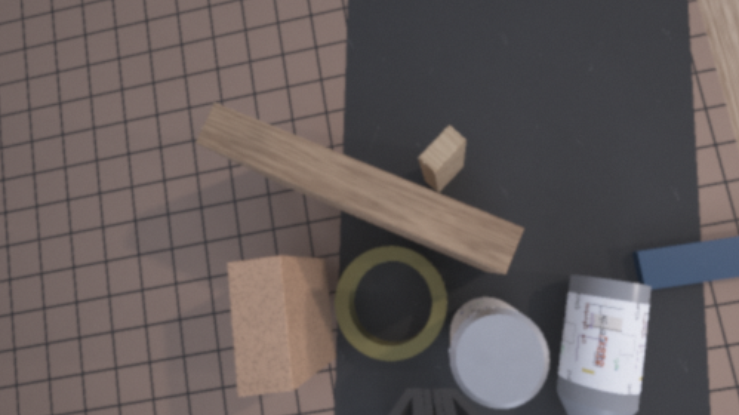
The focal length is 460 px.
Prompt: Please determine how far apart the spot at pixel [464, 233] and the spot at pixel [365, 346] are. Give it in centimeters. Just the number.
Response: 17.8

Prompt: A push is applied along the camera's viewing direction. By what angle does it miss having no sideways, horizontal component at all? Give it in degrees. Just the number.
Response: 13

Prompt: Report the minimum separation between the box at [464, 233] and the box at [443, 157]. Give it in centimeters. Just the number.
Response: 2.1

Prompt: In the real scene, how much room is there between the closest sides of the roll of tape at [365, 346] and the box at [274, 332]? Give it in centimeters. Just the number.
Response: 1.1

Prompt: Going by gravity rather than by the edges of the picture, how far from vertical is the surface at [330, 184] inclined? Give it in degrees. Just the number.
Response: 90

